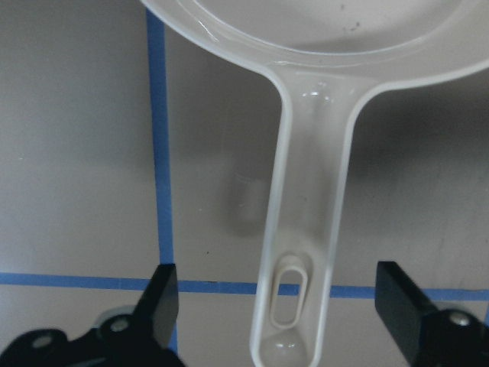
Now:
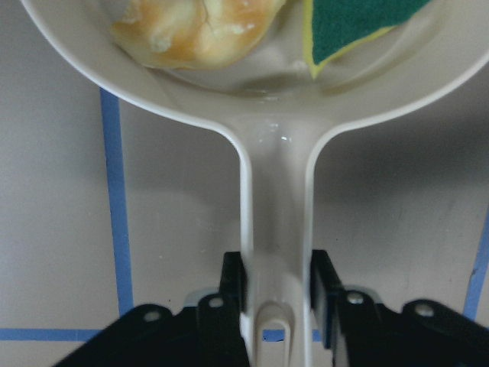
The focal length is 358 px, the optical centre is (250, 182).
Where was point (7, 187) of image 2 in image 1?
[57, 139]
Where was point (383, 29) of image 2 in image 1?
out of view
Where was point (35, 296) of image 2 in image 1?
[82, 245]
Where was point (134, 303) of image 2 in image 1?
[174, 255]
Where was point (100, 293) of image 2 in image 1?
[142, 243]
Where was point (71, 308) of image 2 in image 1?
[115, 257]
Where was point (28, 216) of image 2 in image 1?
[77, 168]
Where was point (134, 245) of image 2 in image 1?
[175, 198]
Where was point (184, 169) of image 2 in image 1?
[225, 123]
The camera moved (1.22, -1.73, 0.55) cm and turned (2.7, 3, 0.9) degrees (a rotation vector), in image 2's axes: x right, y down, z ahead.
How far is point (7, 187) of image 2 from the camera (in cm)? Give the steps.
Same point in image 1: (57, 139)
Lens distortion: small
With the camera's turn undone = (57, 139) rotated by (-2.7, -3, -0.9) degrees = (32, 158)
Disparity in y = 158 - 187 = -29 px
Pixels from centre = 158 - 182 = -24 px
Depth = (focal length * move down - pixels from centre * move ahead) / disparity = (358 * (-1.73) - (-24) * 0.55) / (-29) = (-619.34 - (-13.2)) / (-29) = -606.14 / (-29) = 20.9 cm
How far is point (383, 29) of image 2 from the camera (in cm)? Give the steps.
Same point in image 1: out of view, so can't triangulate
Depth ≈ 16.9 cm
